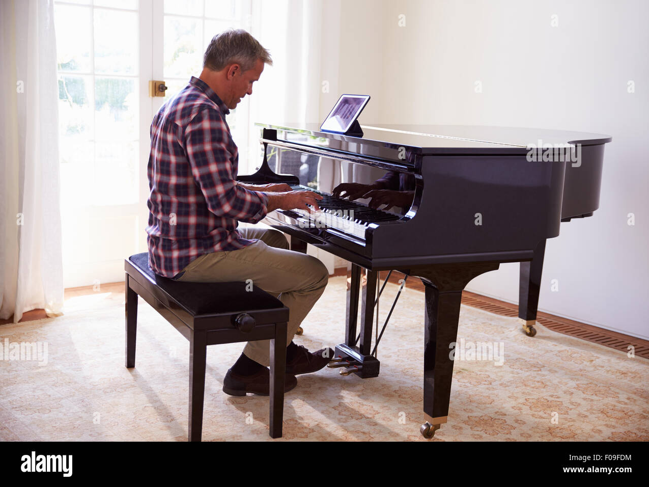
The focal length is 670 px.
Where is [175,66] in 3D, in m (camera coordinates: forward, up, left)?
(4.45, 1.17, 0.99)

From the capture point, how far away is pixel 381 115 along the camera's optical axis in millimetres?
5292

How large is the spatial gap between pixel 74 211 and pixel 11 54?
1052 mm

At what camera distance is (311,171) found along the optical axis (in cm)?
299

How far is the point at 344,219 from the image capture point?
8.10 feet

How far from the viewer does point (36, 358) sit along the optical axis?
123 inches

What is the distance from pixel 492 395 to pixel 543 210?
92 centimetres

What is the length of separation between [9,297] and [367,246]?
241 centimetres

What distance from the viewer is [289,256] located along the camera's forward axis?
2.57 m

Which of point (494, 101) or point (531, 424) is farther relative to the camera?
point (494, 101)

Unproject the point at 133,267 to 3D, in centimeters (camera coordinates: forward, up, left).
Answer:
(278, -10, 79)

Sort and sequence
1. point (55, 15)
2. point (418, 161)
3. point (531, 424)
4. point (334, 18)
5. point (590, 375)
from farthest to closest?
point (334, 18)
point (55, 15)
point (590, 375)
point (531, 424)
point (418, 161)

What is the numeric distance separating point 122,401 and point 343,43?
325cm

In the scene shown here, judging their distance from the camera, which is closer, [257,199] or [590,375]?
[257,199]

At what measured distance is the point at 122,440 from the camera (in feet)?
7.84

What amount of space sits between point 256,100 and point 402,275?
166cm

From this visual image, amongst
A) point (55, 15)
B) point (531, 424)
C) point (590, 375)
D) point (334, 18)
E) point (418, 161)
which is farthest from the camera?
point (334, 18)

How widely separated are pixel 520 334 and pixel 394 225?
187 centimetres

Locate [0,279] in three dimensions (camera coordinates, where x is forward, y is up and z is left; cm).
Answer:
(367, -20, 177)

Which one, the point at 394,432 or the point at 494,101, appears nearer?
the point at 394,432

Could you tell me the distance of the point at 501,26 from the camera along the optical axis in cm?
426

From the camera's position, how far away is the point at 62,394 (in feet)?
9.05

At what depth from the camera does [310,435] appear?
2.48m
